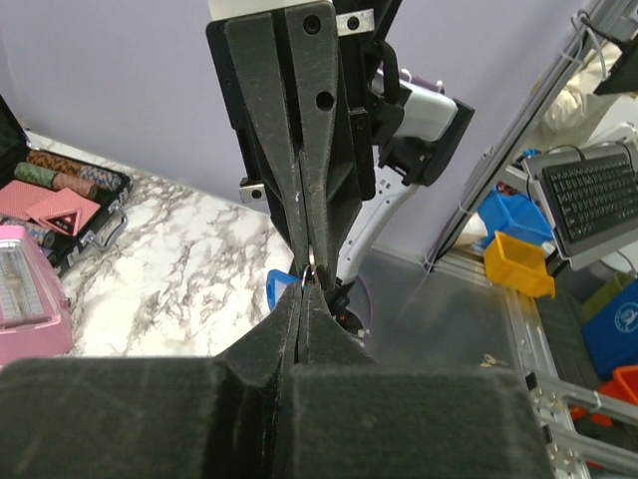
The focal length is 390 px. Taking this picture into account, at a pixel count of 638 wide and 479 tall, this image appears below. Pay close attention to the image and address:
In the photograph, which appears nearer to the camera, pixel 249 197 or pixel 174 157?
pixel 249 197

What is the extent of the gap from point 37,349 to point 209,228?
1.264 feet

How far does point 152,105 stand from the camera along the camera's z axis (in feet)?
2.77

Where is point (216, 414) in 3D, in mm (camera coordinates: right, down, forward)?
(-11, 18, 40)

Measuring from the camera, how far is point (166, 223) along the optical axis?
81.4 cm

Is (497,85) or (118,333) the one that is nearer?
(118,333)

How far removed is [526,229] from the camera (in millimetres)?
1020

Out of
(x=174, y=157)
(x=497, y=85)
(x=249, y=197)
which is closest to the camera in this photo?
(x=249, y=197)

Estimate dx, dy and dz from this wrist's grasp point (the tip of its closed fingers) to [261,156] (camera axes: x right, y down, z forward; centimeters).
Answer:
(-2.5, -6.4, 5.2)

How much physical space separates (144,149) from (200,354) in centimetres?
54.6

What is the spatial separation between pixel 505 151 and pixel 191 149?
67.5 cm

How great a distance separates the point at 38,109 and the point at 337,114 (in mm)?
1009

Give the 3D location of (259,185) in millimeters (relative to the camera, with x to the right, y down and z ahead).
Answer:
(-36, -34, 225)

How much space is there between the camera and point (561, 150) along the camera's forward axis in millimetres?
676

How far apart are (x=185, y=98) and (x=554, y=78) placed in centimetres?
70.4

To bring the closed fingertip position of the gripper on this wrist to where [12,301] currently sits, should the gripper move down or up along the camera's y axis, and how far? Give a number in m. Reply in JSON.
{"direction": "down", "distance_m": 0.055}

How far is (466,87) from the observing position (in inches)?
28.10

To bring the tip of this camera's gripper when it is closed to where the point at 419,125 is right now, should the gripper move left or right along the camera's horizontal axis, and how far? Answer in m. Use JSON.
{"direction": "right", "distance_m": 0.120}

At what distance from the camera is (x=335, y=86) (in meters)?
0.17

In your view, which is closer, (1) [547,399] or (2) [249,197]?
(2) [249,197]

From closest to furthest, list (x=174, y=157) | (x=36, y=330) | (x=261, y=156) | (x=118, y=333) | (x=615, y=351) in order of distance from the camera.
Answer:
(x=261, y=156)
(x=36, y=330)
(x=118, y=333)
(x=174, y=157)
(x=615, y=351)

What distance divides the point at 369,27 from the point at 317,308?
0.462ft

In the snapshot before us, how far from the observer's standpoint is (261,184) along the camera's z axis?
22.5 cm

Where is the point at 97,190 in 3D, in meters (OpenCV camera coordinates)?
(-0.449, -0.108, 0.775)

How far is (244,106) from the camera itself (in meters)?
0.19

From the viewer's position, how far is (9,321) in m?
0.51

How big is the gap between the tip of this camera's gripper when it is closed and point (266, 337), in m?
0.06
